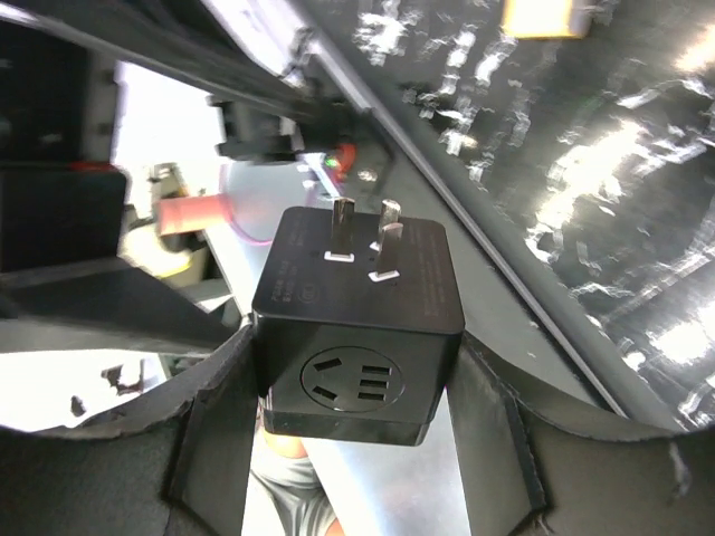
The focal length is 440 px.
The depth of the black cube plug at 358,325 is 4.5 inches.
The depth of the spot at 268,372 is 5.0 inches.
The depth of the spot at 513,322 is 15.1 inches.
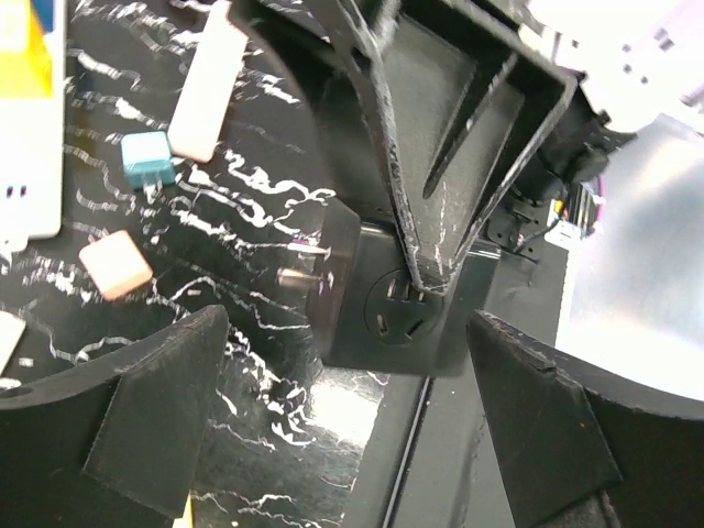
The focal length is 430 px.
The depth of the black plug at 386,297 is 6.0 inches.
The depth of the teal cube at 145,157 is 15.9 inches.
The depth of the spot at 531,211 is 19.7 inches.
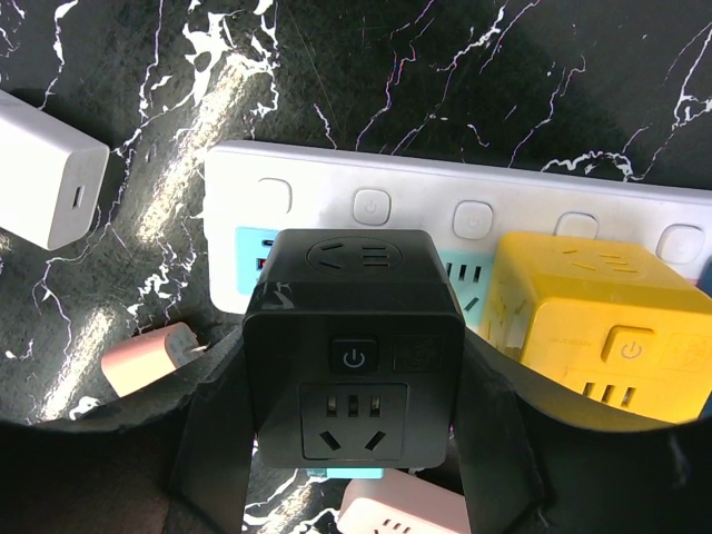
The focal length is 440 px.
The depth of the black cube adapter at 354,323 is 4.3 inches.
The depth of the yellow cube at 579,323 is 5.0 inches.
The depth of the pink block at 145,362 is 9.0 inches.
